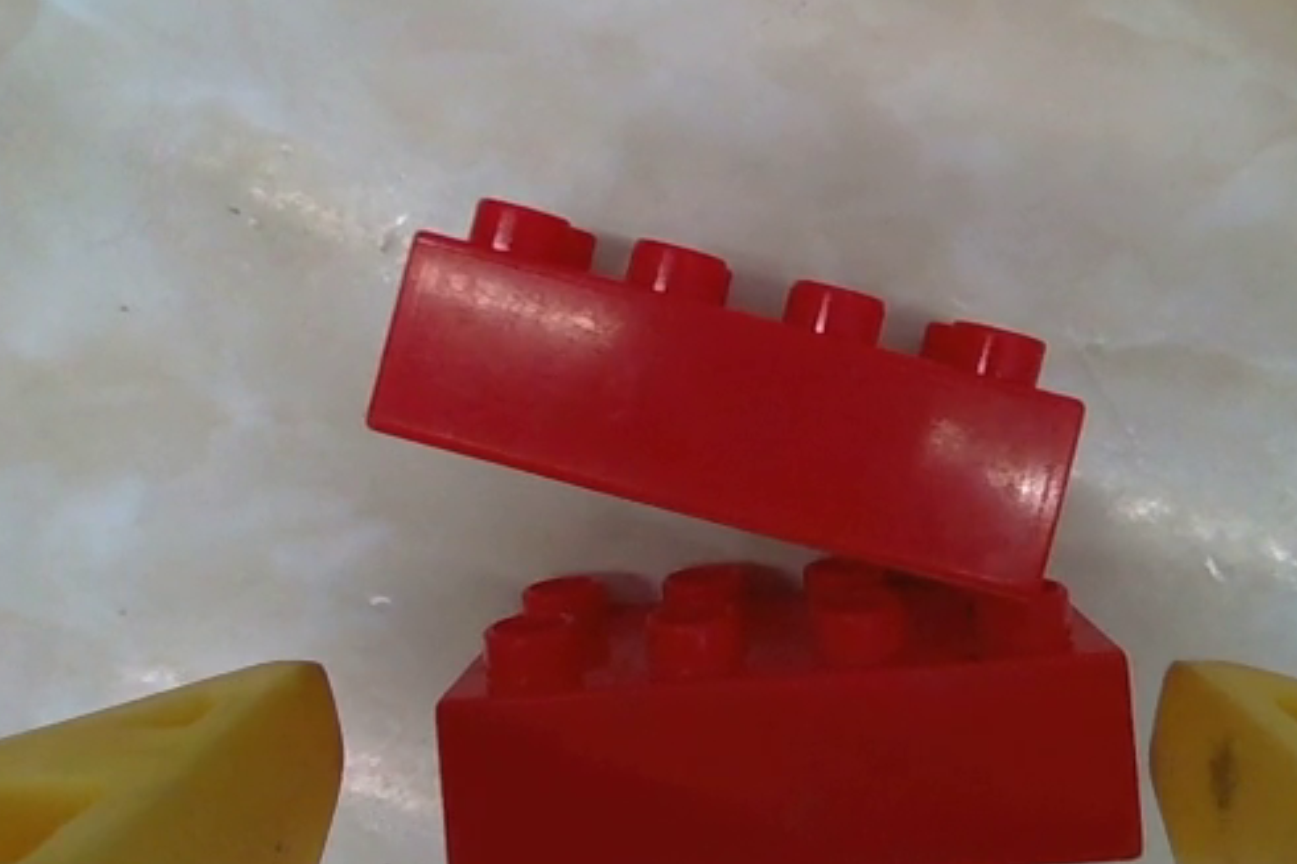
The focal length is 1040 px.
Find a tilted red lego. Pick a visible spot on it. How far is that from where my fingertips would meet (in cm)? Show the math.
Where the fingertips would meet: pixel (747, 715), depth ≈ 9.3 cm
Tilted red lego: pixel (727, 405), depth ≈ 9.6 cm
Forward = object depth − fingertip depth = 9.6 − 9.3 = 0.3 cm
Right of the fingertips ≈ -0.2 cm
Down from the fingertips ≈ -2.8 cm
Distance = √(forward² + right² + down²) = √(0.3² + (-0.2)² + (-2.8)²) = 2.8 cm
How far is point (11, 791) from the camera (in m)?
0.07
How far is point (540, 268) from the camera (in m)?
0.10
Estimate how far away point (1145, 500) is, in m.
0.12
